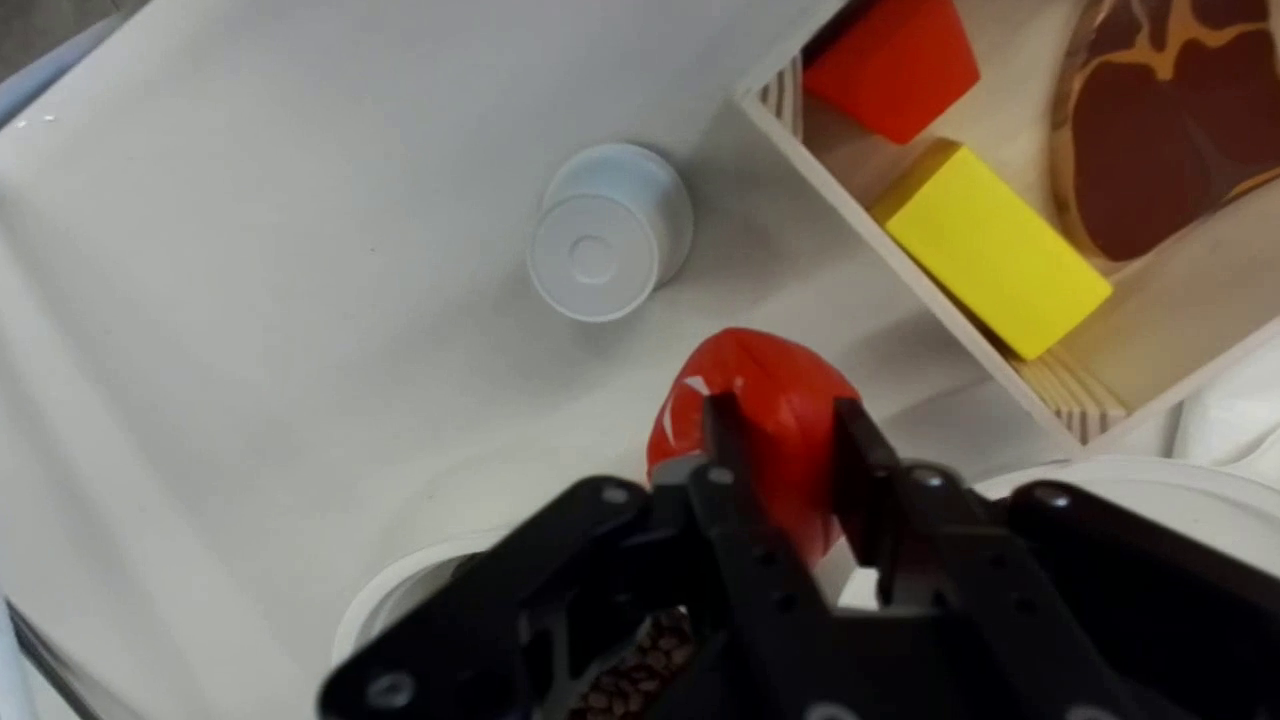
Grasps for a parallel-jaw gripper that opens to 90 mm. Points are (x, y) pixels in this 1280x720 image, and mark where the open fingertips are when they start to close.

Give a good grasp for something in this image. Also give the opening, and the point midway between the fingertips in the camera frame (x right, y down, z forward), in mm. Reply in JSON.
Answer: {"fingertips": [[545, 158], [690, 295]], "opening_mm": 61, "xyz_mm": [-8, -41, 226]}

